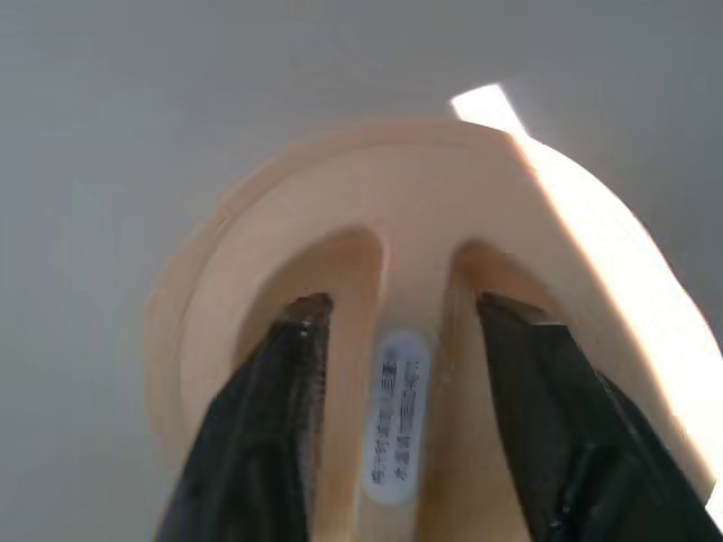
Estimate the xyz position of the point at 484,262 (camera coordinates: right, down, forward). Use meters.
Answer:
(0.030, -0.002, 0.104)

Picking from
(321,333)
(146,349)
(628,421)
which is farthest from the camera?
(146,349)

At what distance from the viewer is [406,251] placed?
102 millimetres

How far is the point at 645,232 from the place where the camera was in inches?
3.92

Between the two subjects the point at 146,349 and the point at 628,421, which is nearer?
the point at 628,421

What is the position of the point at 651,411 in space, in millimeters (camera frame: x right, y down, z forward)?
(62, 30, 92)

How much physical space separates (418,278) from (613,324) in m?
0.044

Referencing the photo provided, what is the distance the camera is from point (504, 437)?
9.2 centimetres

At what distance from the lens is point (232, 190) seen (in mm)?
111

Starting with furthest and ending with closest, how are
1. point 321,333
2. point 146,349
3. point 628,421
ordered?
point 146,349 > point 321,333 > point 628,421

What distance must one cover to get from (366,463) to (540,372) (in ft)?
0.158

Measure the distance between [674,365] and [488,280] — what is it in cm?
4.2

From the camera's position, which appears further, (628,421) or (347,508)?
(347,508)

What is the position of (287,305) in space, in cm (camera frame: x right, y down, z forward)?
(-1.6, 0.8, 10.1)

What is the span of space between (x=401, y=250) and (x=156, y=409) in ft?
0.253

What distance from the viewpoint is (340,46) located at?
115mm

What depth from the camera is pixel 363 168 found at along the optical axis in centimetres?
10.8

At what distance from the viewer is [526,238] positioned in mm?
101

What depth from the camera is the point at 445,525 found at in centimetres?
10.1

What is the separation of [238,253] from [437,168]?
5.4 centimetres

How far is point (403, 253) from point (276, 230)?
0.033 m

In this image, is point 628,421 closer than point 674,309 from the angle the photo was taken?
Yes

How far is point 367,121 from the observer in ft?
0.365
